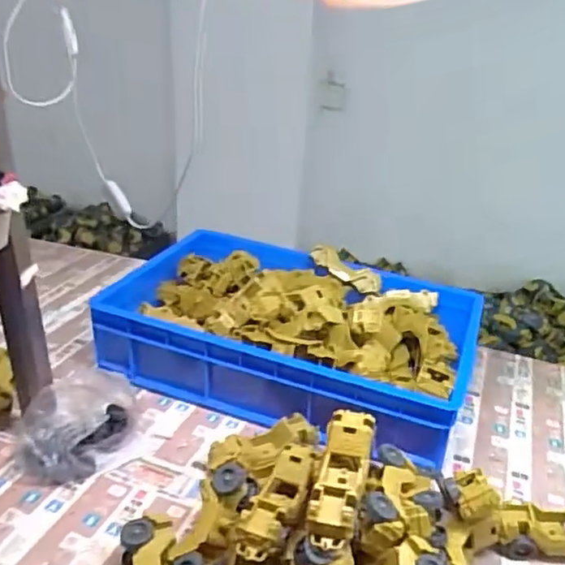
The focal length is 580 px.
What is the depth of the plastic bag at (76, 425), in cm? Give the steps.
Edges: (15, 424), (136, 424)
Actual size ≈ 17.9 cm
Size in the image = 136 - 15 = 121 px
Distance from the camera = focal length * actual size / size in the image = 580 * 17.9 / 121 = 85.8 cm
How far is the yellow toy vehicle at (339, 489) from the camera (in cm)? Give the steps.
Edges: (355, 412), (323, 550)
Actual size ≈ 16.9 cm
Size in the image = sqrt((355 - 323)^2 + (550 - 412)^2) = 142 px
Distance from the camera = focal length * actual size / size in the image = 580 * 16.9 / 142 = 69.0 cm
